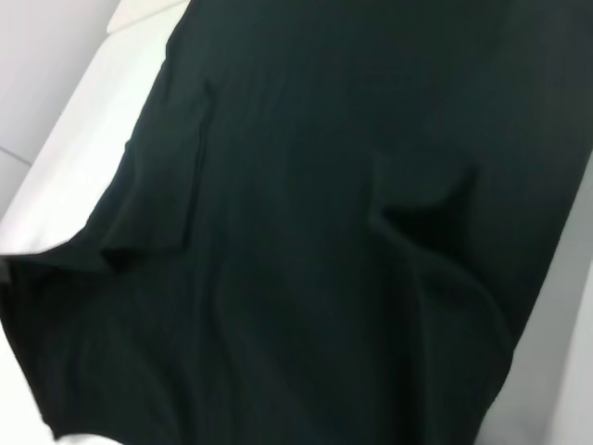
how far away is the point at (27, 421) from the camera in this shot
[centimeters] Estimated at 45.0 centimeters.
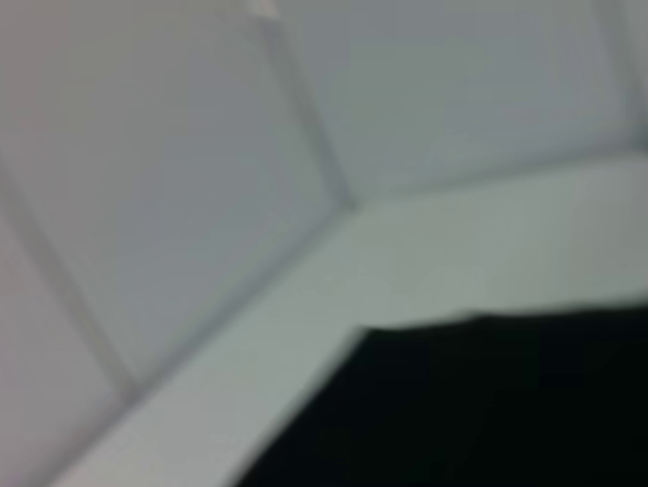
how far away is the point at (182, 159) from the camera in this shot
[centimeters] Estimated at 98.9 centimeters.
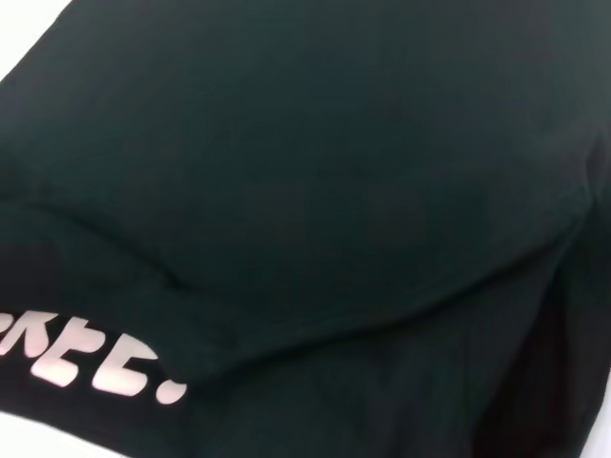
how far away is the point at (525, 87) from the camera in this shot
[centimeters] Estimated at 31.1 centimeters.
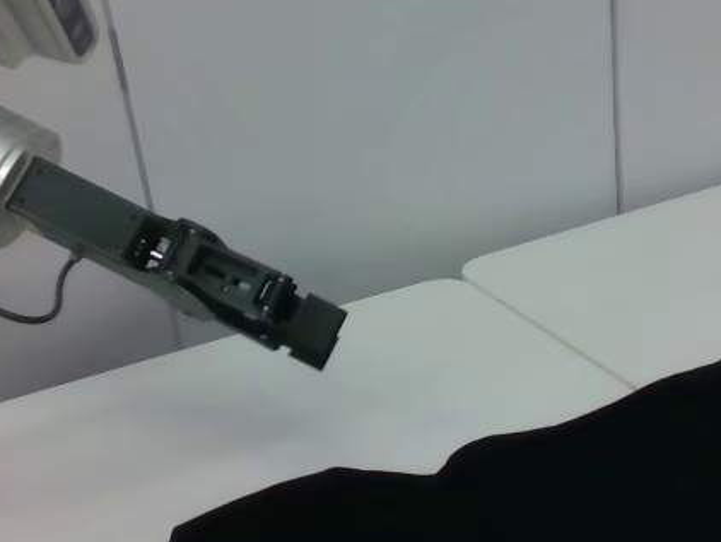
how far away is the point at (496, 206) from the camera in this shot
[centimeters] Estimated at 86.1 centimeters.
